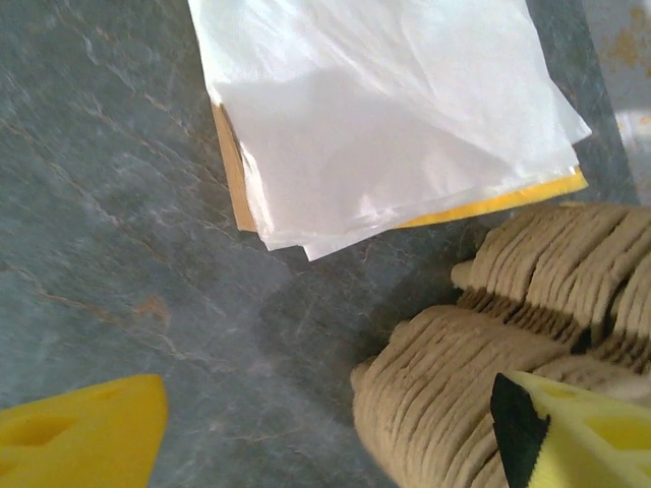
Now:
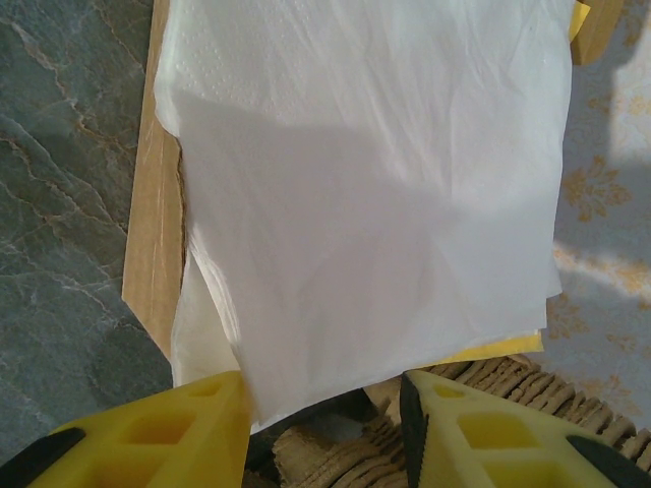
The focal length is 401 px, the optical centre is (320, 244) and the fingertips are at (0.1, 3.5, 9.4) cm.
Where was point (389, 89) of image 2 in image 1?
[343, 37]
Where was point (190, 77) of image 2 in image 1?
[219, 75]
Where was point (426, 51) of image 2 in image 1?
[361, 2]
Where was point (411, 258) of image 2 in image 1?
[408, 138]
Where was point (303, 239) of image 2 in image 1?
[314, 141]
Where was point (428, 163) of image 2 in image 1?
[398, 72]
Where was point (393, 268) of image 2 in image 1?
[392, 147]
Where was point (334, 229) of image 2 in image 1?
[336, 132]
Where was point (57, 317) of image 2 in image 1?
[207, 245]
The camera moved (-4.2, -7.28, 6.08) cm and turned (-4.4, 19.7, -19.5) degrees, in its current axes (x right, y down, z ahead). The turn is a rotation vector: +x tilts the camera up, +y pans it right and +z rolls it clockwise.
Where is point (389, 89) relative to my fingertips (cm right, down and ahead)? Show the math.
Match in image 1: (343, 37)
Lens distortion: small
Without the rotation = (343, 37) rotated by (4.4, -19.7, 19.5) degrees = (282, -9)
Parallax in x = 282 − 389 = -107 px
Pixels from centre = 282 − 320 = -38 px
Depth = (focal length × move right − pixels from centre × move ahead) ÷ parallax = (401 × (-4.2) − (-38) × 6.08) ÷ (-107) = (-1684.2 − (-231.04)) ÷ (-107) = -1453.16 ÷ (-107) = 13.6 cm
Right of the camera = (x − centre x) × depth ÷ focal length = (389 − 320) × 13.6 ÷ 401 = 2.3 cm
Down from the camera = (y − centre y) × depth ÷ focal length = (89 − 244) × 13.6 ÷ 401 = -5.3 cm
From the fingertips = (right, down, depth) − fingertips = (2.3, -5.3, 13.6) − (0.1, 3.5, 9.4) = (2.2, -8.8, 4.2) cm
Is that point where the fingertips would close? no
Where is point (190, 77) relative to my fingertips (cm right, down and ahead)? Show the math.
Match in image 1: (219, 75)
Lens distortion: small
Without the rotation = (219, 75) rotated by (4.4, -19.7, 19.5) degrees = (132, -44)
Parallax in y = -44 − 77 = -121 px
Pixels from centre = -44 − 244 = -288 px
Depth = (focal length × move down − pixels from centre × move ahead) ÷ parallax = (401 × (-7.28) − (-288) × 6.08) ÷ (-121) = (-2919.28 − (-1751.04)) ÷ (-121) = -1168.24 ÷ (-121) = 9.7 cm
Right of the camera = (x − centre x) × depth ÷ focal length = (190 − 320) × 9.7 ÷ 401 = -3.1 cm
Down from the camera = (y − centre y) × depth ÷ focal length = (77 − 244) × 9.7 ÷ 401 = -4.0 cm
From the fingertips = (right, down, depth) − fingertips = (-3.1, -4.0, 9.7) − (0.1, 3.5, 9.4) = (-3.2, -7.5, 0.3) cm
Is that point where the fingertips would close? no
